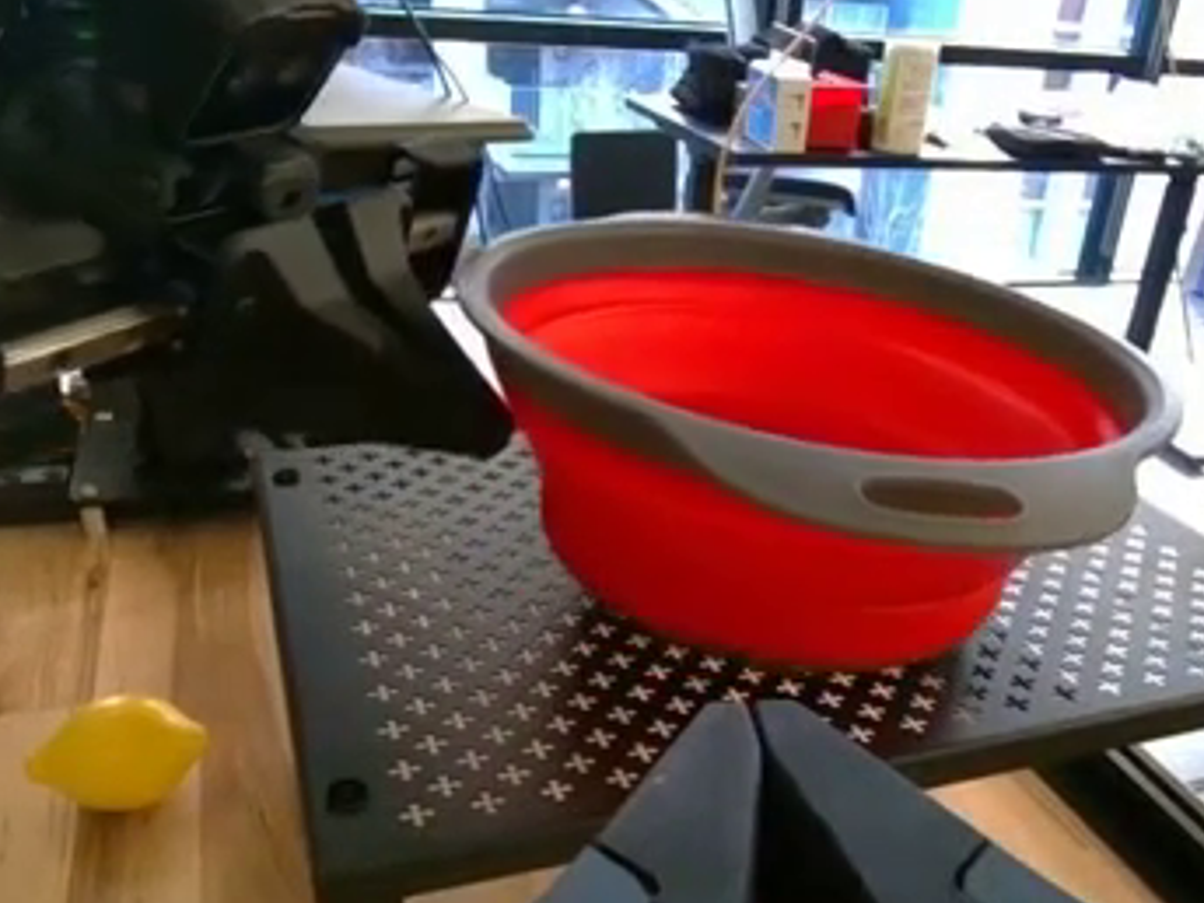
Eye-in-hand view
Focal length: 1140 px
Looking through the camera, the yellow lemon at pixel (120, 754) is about 42.1 centimetres away.
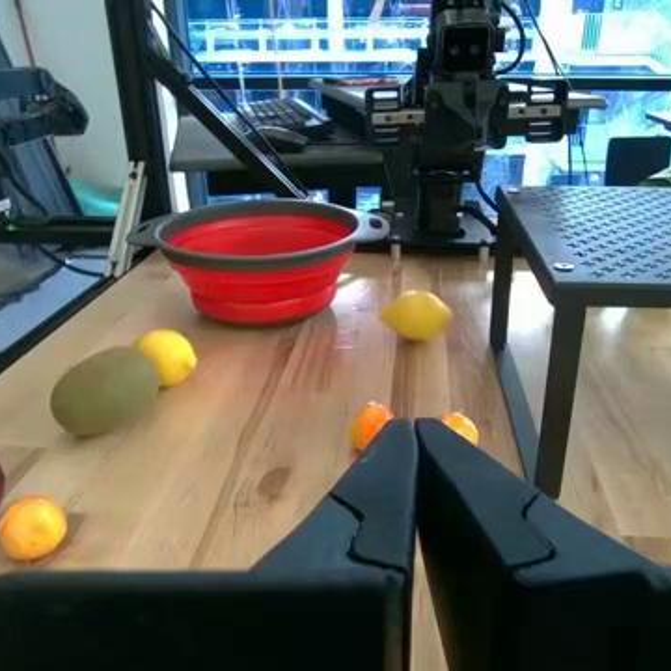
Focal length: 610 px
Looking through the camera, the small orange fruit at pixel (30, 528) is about 30.3 centimetres away.
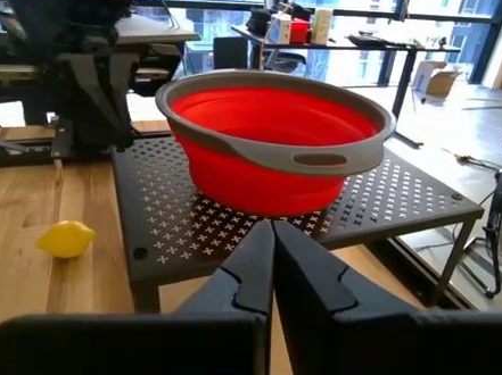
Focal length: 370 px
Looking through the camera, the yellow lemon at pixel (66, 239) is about 42.1 centimetres away.
